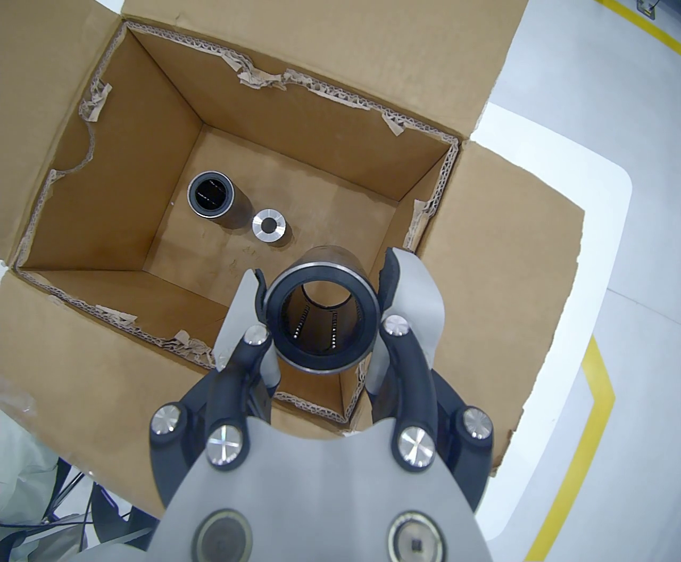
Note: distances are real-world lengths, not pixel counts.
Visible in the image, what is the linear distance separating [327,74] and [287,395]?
238 millimetres

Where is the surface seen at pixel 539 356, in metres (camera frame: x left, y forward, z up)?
(-0.159, 0.182, -0.065)

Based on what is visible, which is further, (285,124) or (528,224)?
(285,124)

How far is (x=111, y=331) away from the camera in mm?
183

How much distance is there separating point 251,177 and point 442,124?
0.246 m

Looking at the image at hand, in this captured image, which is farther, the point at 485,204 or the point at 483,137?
the point at 483,137

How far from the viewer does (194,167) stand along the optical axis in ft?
1.109

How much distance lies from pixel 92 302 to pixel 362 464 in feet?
0.791

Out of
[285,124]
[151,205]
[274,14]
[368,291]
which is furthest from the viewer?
[151,205]

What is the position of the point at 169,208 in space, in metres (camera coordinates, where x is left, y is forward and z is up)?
(0.217, 0.338, 0.084)

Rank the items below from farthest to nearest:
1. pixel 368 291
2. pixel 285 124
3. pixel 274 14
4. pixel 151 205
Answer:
pixel 151 205 > pixel 285 124 > pixel 274 14 > pixel 368 291

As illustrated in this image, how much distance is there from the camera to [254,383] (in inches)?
3.17

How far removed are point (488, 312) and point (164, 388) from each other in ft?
0.804

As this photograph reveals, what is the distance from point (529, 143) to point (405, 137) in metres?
0.282

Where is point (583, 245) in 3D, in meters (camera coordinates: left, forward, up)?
(-0.367, 0.339, 0.037)

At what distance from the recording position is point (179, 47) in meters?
0.196

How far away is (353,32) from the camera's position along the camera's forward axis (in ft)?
0.565

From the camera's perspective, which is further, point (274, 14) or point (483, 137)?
point (483, 137)

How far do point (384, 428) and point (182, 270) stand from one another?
346 mm

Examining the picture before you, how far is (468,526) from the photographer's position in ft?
0.152

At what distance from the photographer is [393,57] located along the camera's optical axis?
17.3 cm

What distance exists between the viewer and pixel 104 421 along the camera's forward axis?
0.180 metres

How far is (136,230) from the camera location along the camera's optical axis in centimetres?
30.3
